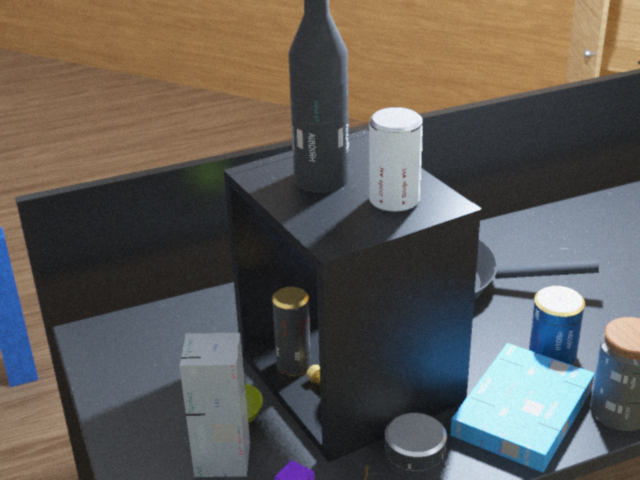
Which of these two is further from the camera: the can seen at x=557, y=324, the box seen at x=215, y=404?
Of the can seen at x=557, y=324 and the box seen at x=215, y=404, the one sitting further away is the can.
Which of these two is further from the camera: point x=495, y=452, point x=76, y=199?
Of point x=495, y=452 and point x=76, y=199, the one sitting further away is point x=76, y=199.
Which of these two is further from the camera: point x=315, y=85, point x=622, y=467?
Of point x=315, y=85 and point x=622, y=467, the one sitting further away is point x=622, y=467.
